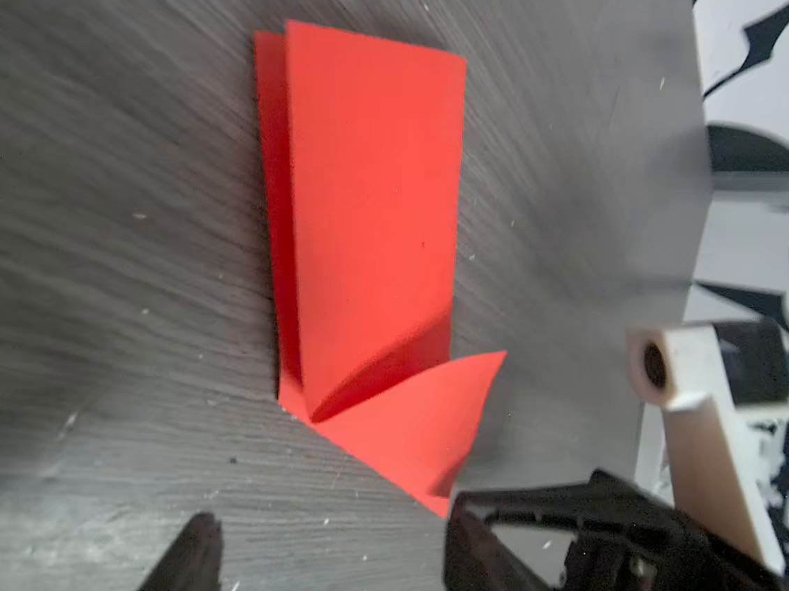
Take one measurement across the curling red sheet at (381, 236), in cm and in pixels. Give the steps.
Physical size ≈ 15.9 cm
Edge pixels: (367, 37), (399, 486)
Size in the image = √((399 − 367)² + (486 − 37)²) = 450 px
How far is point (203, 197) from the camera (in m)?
0.123
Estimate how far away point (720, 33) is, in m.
0.523
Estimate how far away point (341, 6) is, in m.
0.146
